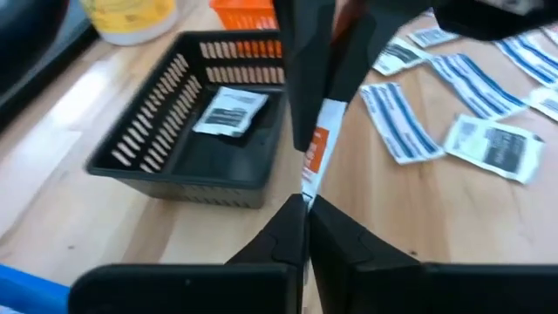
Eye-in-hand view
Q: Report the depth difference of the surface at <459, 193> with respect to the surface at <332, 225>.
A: Approximately 0.109 meters
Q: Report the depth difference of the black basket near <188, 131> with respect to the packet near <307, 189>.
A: Approximately 0.146 meters
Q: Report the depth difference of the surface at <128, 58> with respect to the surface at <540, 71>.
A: Approximately 0.104 meters
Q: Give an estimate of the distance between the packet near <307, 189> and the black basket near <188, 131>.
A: Approximately 0.177 meters
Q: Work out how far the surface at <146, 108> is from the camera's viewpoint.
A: Approximately 0.213 meters
